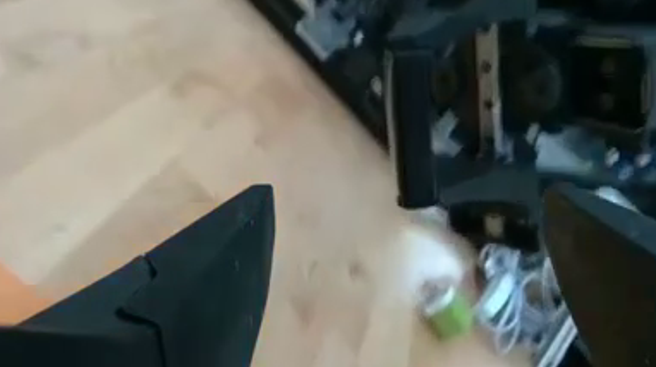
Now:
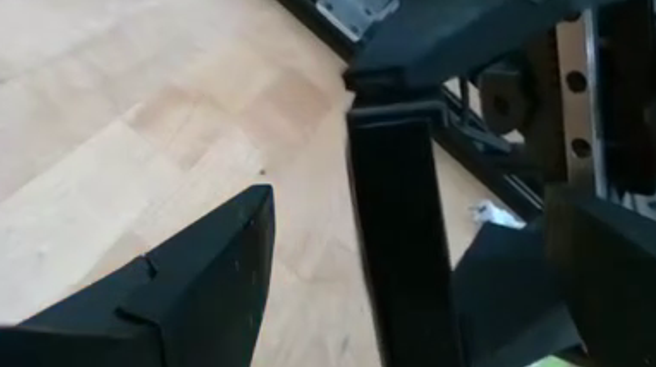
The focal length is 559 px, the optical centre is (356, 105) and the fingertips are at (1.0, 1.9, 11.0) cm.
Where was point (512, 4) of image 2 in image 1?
[459, 18]
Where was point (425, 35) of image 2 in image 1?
[419, 26]
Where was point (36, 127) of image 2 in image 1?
[111, 82]
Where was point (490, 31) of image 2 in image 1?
[448, 30]
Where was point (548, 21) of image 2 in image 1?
[474, 31]
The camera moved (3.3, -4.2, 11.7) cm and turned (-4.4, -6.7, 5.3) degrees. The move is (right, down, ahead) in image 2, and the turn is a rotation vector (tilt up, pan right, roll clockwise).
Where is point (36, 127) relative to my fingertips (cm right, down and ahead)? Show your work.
Same point in image 1: (111, 82)
Lens distortion: small
Corrected for the turn = (111, 82) rotated by (4.4, 6.7, -5.3) degrees = (182, 60)
Shift in x = 182 - 36 = 146 px
Pixels from centre = 182 - 356 = -174 px
Depth = (focal length * move right - pixels from centre * move ahead) / shift = (559 * 3.3 - (-174) * 11.7) / 146 = (1844.7 - (-2035.8)) / 146 = 3880.5 / 146 = 26.6 cm
Right of the camera ~ -15.4 cm
Down from the camera ~ 1.1 cm
From the fingertips = (right, down, depth) - fingertips = (-15.4, 1.1, 26.6) - (1.0, 1.9, 11.0) = (-16.4, -0.8, 15.6) cm
Between the fingers? no
